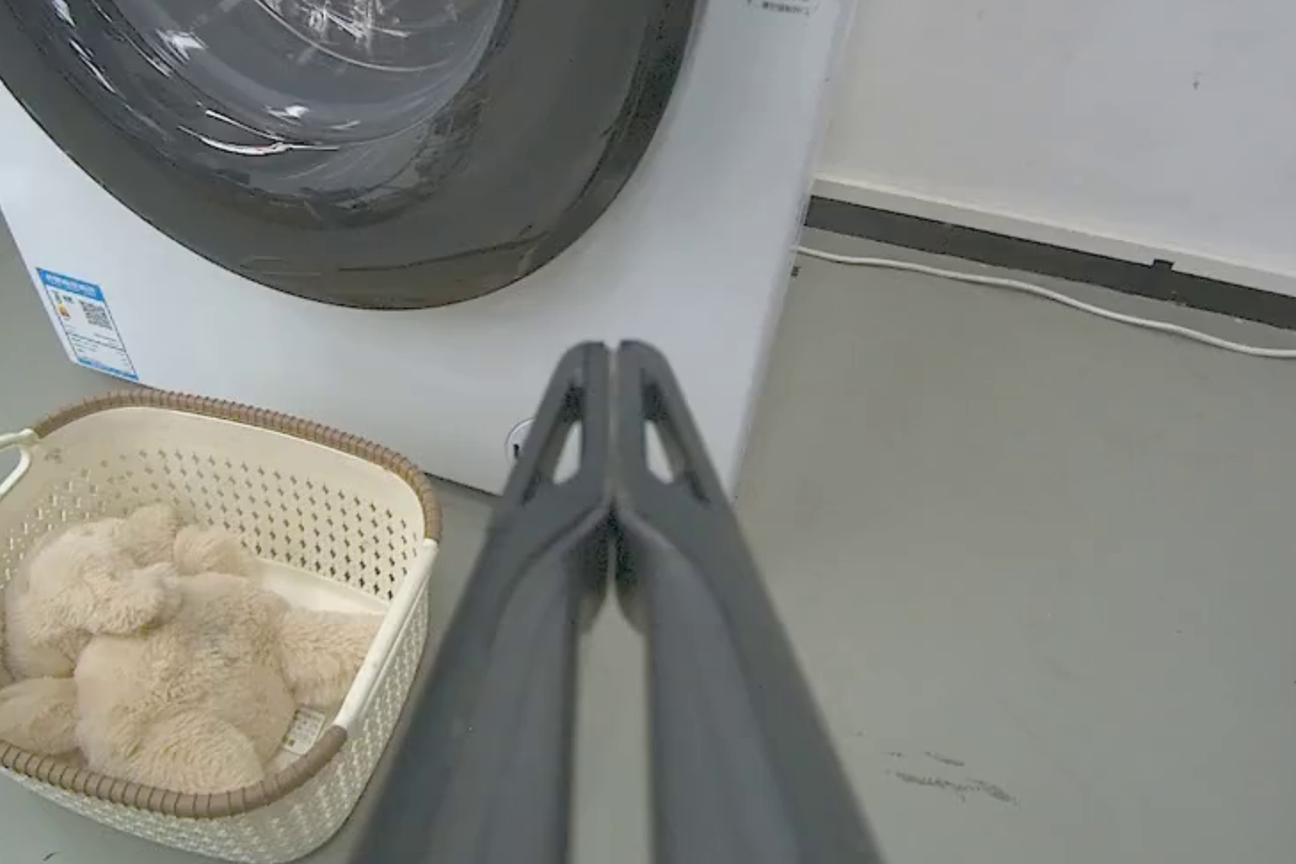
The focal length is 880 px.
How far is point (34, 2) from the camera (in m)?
0.520
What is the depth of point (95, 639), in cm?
51.9
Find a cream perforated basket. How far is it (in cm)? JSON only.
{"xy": [331, 505], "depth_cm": 61.1}
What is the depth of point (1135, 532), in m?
0.744
